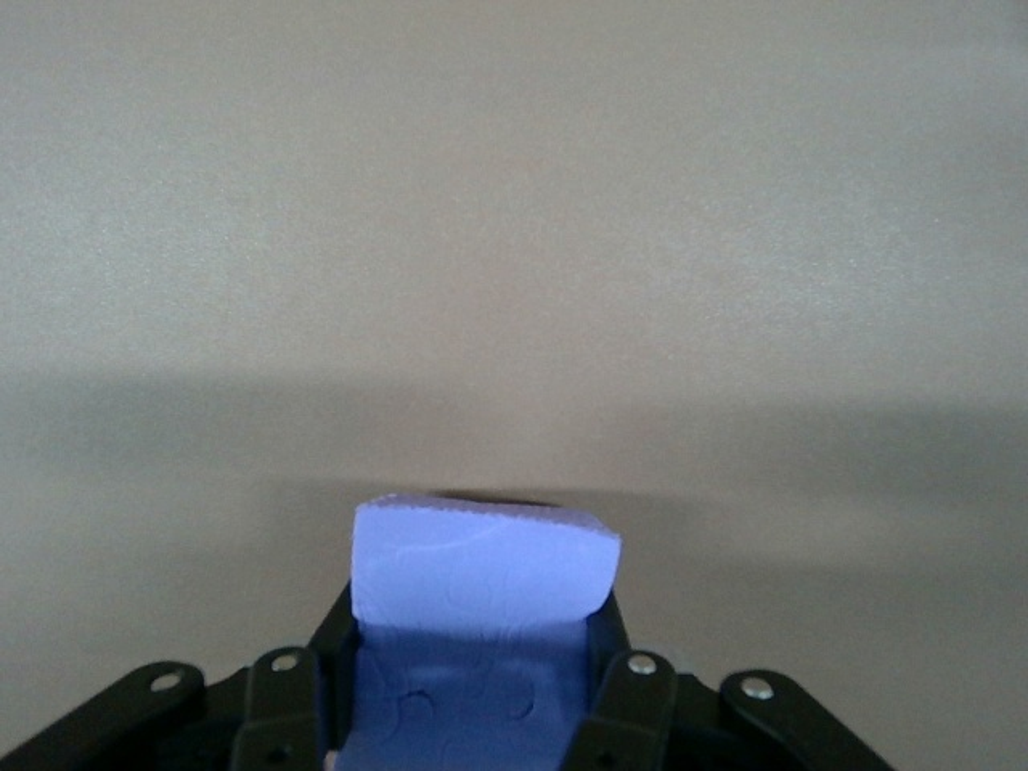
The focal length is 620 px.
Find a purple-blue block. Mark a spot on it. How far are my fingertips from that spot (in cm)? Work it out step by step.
Where the fingertips would meet: at (479, 627), depth ≈ 16.4 cm
Purple-blue block: at (476, 595), depth ≈ 12.8 cm
Forward = object depth - fingertip depth = 12.8 - 16.4 = -3.6 cm
Right of the fingertips ≈ 0.2 cm
Down from the fingertips ≈ -2.0 cm
Total distance = √(forward² + right² + down²) = √((-3.6)² + 0.2² + (-2.0)²) = 4.1 cm
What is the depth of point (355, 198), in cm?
19.5
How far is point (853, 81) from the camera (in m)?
0.191
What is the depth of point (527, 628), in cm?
12.8
